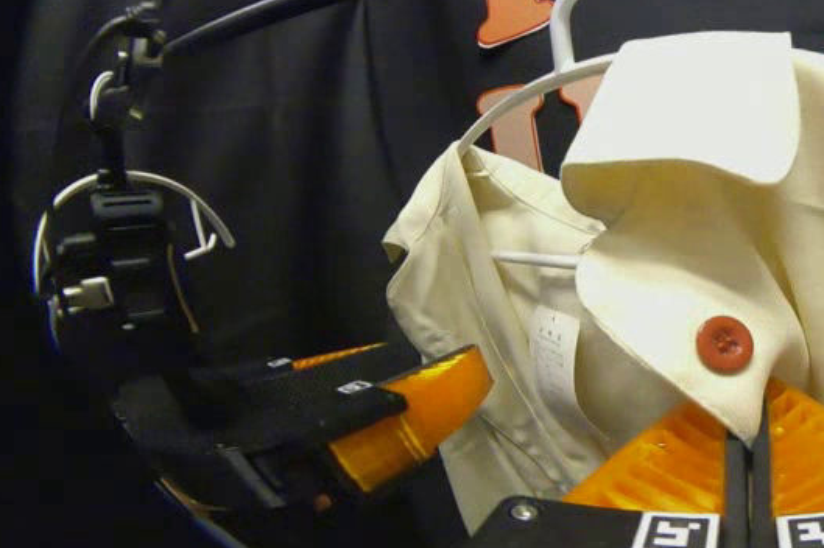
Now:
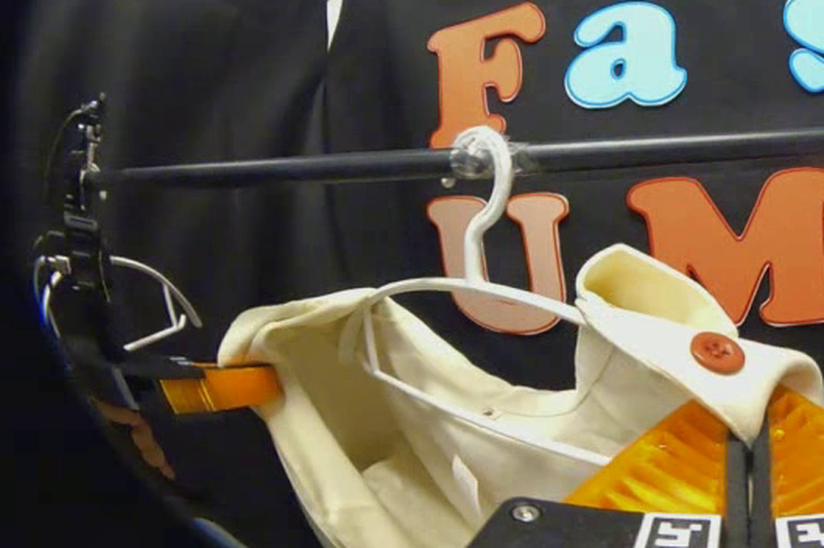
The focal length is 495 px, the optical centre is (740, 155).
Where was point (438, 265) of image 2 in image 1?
hidden
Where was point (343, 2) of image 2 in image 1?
out of view
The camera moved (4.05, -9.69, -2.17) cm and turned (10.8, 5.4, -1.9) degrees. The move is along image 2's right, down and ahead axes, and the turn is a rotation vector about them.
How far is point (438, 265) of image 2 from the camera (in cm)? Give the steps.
Match in image 1: hidden, so can't triangulate
Estimated depth ~ 92.4 cm
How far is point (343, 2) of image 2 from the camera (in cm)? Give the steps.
Match in image 1: out of view, so can't triangulate
Estimated depth ~ 99.9 cm
